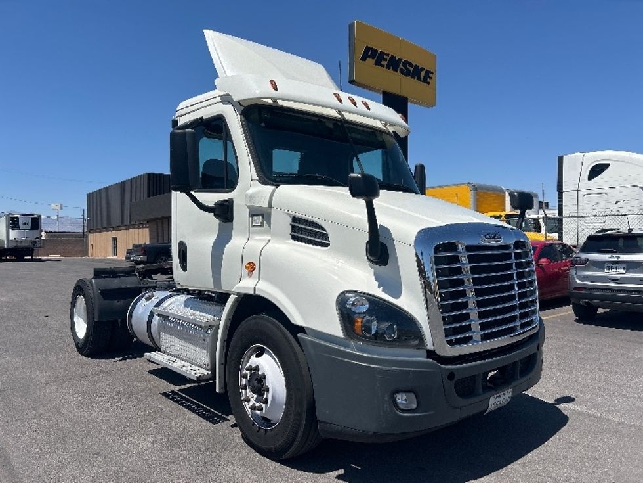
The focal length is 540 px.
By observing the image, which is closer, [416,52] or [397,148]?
[397,148]

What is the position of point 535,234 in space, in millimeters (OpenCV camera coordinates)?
(7914, -267, 19984)

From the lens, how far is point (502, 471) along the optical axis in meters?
3.77

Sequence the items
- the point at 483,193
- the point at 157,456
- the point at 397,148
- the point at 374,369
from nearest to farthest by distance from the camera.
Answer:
the point at 374,369, the point at 157,456, the point at 397,148, the point at 483,193

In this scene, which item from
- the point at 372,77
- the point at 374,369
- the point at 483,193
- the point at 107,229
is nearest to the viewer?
the point at 374,369

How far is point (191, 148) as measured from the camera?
434 centimetres

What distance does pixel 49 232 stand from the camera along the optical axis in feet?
242

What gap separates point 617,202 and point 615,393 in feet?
39.2

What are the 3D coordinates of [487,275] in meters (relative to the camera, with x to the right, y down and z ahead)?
(1.15, 0.23, 3.72)

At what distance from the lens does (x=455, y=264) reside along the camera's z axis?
3541mm

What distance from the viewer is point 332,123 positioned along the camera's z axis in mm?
4867

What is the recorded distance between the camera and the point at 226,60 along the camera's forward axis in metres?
5.09

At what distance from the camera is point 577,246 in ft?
52.6

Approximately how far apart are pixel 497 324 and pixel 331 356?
122 cm

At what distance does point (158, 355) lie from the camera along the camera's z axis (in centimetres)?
534

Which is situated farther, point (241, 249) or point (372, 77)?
point (372, 77)

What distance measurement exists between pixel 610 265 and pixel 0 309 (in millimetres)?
13034

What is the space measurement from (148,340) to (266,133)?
9.47ft

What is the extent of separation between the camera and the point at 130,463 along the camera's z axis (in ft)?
12.8

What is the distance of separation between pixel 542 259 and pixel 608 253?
2.19m

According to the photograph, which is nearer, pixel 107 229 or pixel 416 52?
pixel 416 52

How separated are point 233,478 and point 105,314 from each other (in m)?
3.95

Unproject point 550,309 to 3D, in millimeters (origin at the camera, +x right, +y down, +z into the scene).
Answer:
(5177, 1545, 12211)
